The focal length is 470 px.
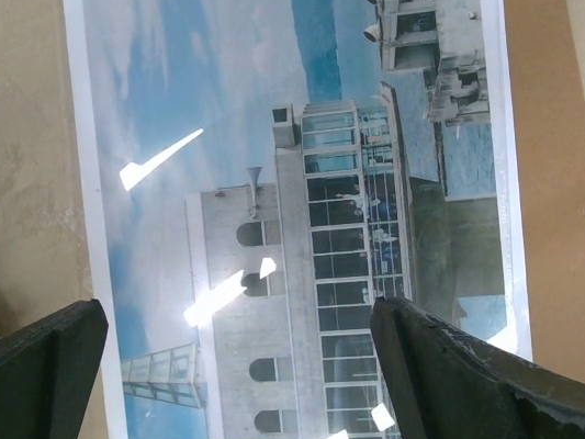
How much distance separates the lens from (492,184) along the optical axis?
1.037 feet

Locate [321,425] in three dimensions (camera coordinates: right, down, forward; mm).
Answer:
(19, 143, 326)

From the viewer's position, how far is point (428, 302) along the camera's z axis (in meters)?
0.320

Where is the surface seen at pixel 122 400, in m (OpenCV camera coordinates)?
(-0.124, 0.132, 0.334)

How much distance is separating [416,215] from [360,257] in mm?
46

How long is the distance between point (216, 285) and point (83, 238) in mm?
103

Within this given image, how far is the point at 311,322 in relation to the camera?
32.5 centimetres

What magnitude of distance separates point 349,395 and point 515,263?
0.141 m

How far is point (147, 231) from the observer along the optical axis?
330 millimetres

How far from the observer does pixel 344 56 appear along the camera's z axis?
319mm

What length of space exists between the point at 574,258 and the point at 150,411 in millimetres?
308

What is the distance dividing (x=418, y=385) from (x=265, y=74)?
25.4 cm

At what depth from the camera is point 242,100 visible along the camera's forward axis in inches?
12.76

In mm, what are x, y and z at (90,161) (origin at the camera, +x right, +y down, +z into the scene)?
(-145, -41, 331)

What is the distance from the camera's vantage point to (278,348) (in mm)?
327

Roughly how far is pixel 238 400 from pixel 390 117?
221 millimetres

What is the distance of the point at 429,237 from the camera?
1.045 ft

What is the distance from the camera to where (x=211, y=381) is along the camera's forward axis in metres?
0.330
